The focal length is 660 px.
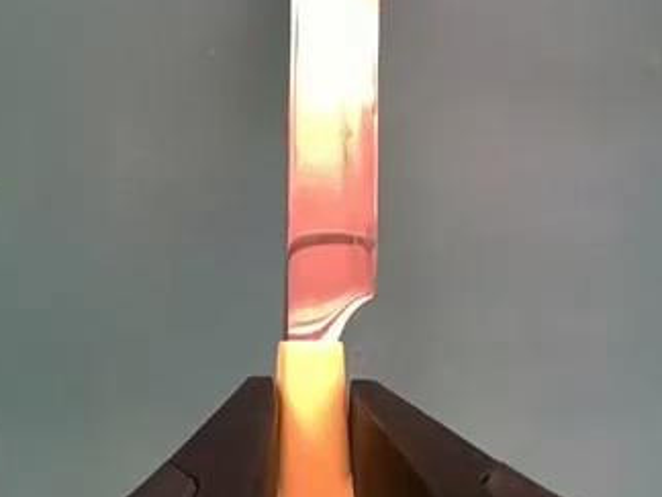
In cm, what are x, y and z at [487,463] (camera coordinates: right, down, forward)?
(1.7, 2.4, 7.6)

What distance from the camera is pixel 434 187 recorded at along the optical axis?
13.7 centimetres

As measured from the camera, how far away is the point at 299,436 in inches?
3.81

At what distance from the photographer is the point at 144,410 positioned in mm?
136

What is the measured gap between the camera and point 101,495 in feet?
0.449

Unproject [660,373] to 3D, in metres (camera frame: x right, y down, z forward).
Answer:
(0.068, 0.026, 0.144)

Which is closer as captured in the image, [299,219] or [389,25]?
[299,219]

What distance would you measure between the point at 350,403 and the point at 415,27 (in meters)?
0.075

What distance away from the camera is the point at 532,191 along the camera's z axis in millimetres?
138

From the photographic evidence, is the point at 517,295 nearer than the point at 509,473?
No

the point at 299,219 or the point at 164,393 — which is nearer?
the point at 299,219

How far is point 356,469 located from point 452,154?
2.68 inches

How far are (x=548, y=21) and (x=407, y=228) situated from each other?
0.047 metres

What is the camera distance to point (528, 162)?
0.138 metres

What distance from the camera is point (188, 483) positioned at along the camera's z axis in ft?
0.218

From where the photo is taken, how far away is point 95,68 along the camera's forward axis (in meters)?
0.128

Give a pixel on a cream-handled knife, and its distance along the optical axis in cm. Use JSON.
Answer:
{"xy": [325, 244], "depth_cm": 10.5}

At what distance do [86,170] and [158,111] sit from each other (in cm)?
1.9
